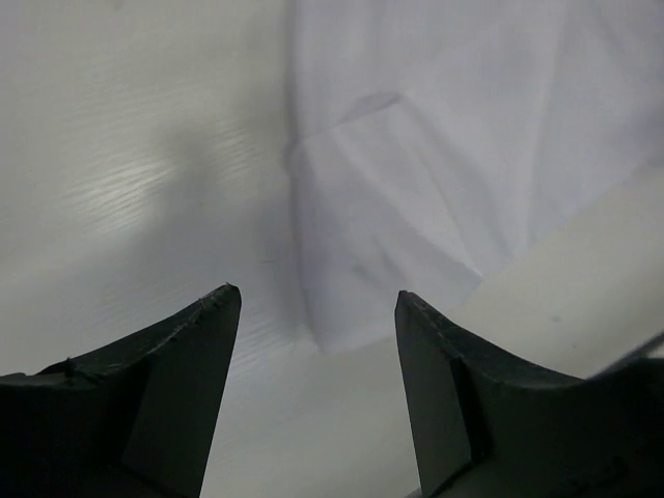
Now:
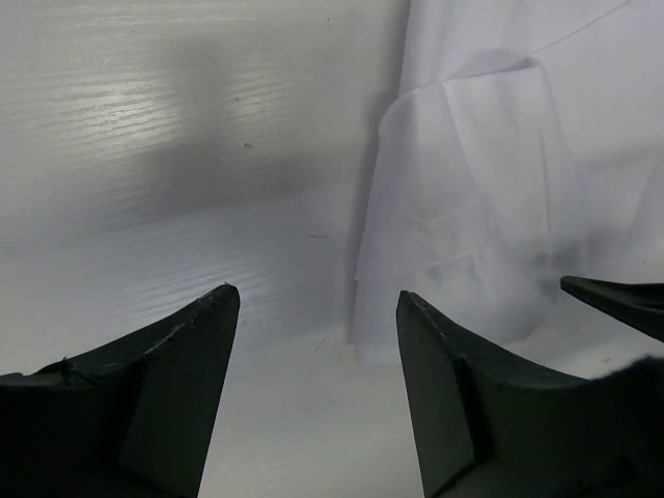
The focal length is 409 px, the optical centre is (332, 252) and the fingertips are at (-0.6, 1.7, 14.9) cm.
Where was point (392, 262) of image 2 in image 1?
[330, 270]
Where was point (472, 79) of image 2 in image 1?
[355, 121]
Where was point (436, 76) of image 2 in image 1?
[323, 125]
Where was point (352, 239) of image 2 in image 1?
[294, 257]
